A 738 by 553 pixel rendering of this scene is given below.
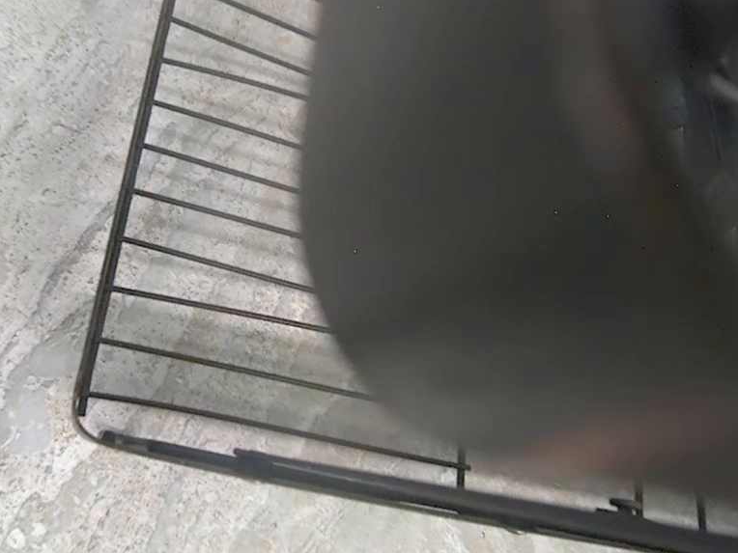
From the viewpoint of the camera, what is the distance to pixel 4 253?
226 millimetres

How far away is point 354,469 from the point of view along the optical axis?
0.860 feet

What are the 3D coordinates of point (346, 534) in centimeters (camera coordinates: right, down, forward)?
(-1.2, 9.7, 27.2)

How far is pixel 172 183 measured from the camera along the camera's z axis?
0.261 metres

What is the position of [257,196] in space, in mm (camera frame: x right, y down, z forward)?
(-50, -33, 277)

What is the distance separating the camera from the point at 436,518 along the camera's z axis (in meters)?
0.292

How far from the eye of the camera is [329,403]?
0.909 feet

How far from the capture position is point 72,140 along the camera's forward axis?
0.803ft

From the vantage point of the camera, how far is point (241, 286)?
0.268 metres

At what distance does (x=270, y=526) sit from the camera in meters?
0.258

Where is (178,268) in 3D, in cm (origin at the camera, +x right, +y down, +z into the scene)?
(-7.9, -0.3, 25.6)

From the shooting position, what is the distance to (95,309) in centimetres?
23.6

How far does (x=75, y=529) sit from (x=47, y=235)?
10.2 cm

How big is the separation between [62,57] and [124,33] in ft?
0.094

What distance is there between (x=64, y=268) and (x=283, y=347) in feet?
0.307
